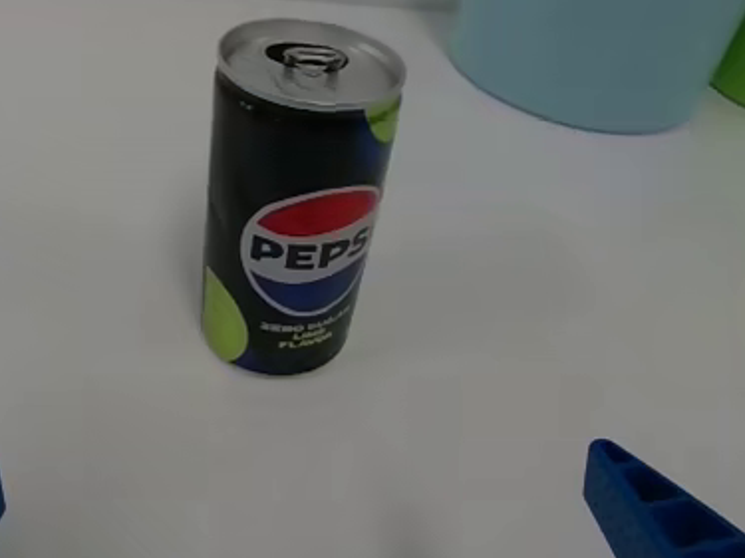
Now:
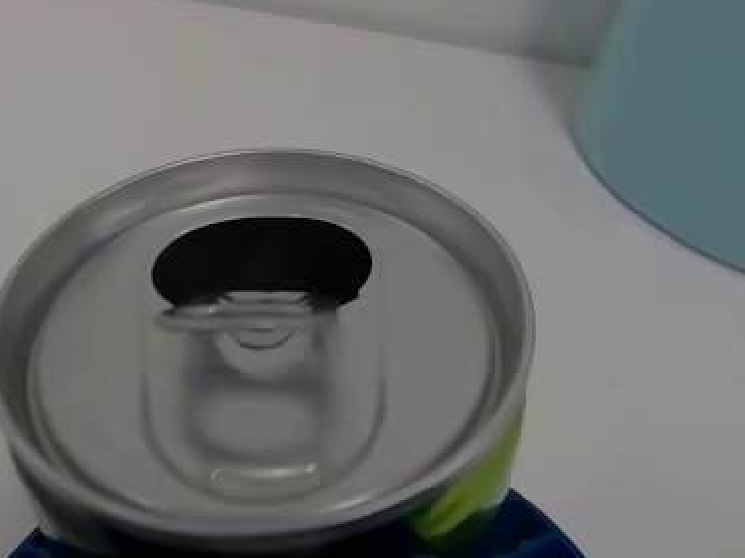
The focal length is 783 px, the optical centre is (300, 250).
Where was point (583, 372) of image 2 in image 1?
[458, 181]
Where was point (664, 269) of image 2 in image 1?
[511, 127]
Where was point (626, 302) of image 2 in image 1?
[486, 146]
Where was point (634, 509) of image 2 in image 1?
[489, 238]
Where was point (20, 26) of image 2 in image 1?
[49, 15]
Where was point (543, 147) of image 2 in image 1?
[429, 65]
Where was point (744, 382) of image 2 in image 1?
[558, 180]
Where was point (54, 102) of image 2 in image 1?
[90, 60]
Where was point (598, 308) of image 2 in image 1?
[468, 150]
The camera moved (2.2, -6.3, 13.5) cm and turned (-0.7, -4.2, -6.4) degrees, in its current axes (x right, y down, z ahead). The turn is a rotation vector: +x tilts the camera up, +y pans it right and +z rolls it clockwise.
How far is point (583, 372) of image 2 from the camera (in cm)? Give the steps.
In image 1: (458, 181)
Lens distortion: small
With the camera's turn undone = (458, 181) rotated by (0.7, 4.2, 6.4) degrees = (526, 192)
Parallax in y = 192 - 372 = -180 px
Pixels from centre = 192 - 250 = -58 px
Depth = (focal length * move down - pixels from centre * move ahead) / parallax = (783 * (-6.3) - (-58) * 13.5) / (-180) = (-4932.9 - (-783)) / (-180) = -4149.9 / (-180) = 23.1 cm
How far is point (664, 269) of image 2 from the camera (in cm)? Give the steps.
In image 1: (511, 127)
Lens distortion: small
With the camera's turn undone = (511, 127) rotated by (0.7, 4.2, 6.4) degrees = (588, 142)
Parallax in y = 142 - 269 = -127 px
Pixels from centre = 142 - 250 = -108 px
Depth = (focal length * move down - pixels from centre * move ahead) / parallax = (783 * (-6.3) - (-108) * 13.5) / (-127) = (-4932.9 - (-1458)) / (-127) = -3474.9 / (-127) = 27.4 cm
